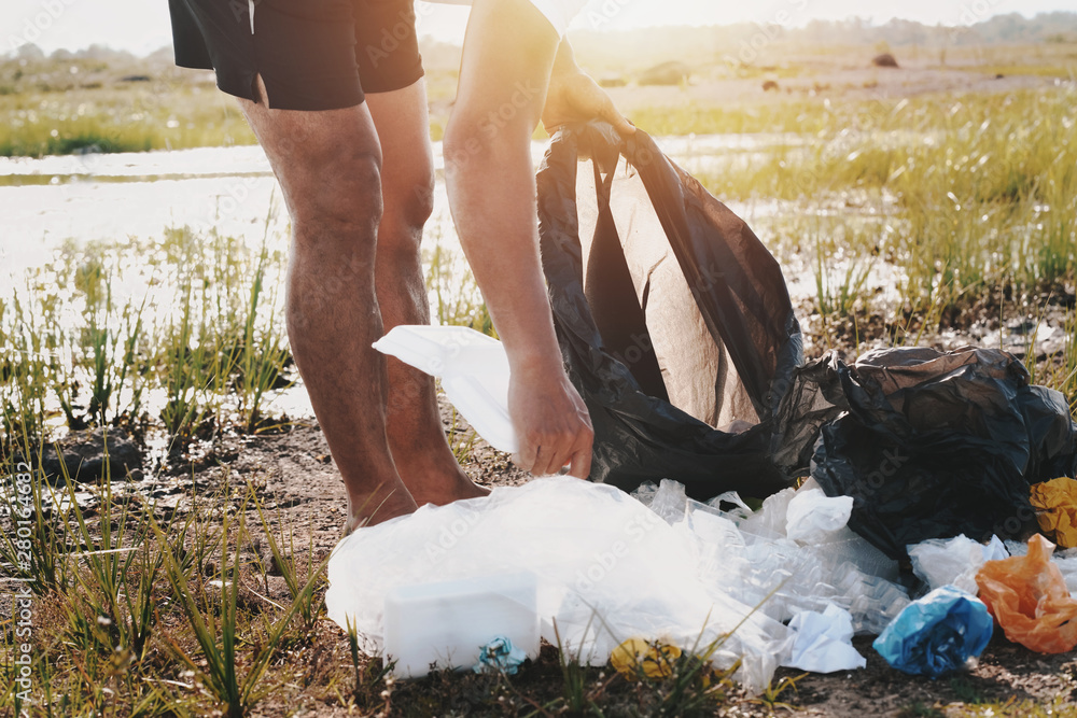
- How far is the white foam box at 459,621 from me, looking through this camera? I need it in meters. Use a full sentence.
- The white foam box at 459,621 has a depth from the camera of 1.70 meters.
- From the camera's point of view, is the black garbage bag at 673,324 more than 3 meters away?
- No.
- What's the z-distance of the blue plastic bag at 936,633 from the camera? I need it in meters. Use a full sentence.
- The blue plastic bag at 936,633 is at a depth of 1.68 meters.
- Depth to the spot at 895,434, please. I need it in meters. Use a full sentence.
- In camera coordinates, the spot at 895,434 has a depth of 1.98 meters.
- I'd like to know the distance between the spot at 515,143 and the blue plastic bag at 936,633. I need it in meters. Use a full sentence.
- The segment joining the spot at 515,143 and the blue plastic bag at 936,633 has a length of 0.83 meters.
- How far are the black garbage bag at 673,324 and the white foam box at 459,621 from each other? I need it in meters. Use a full sentence.
- Between the black garbage bag at 673,324 and the white foam box at 459,621, the distance is 0.87 meters.
- For this image, determine the depth of the spot at 901,504. I need it in meters. Tell me briefly.
- The depth at the spot at 901,504 is 1.95 meters.
- Taking depth into account, what's the distance between the spot at 901,504 and the spot at 555,568? I need it in meters. Use a full sentence.
- The direct distance between the spot at 901,504 and the spot at 555,568 works out to 0.55 meters.
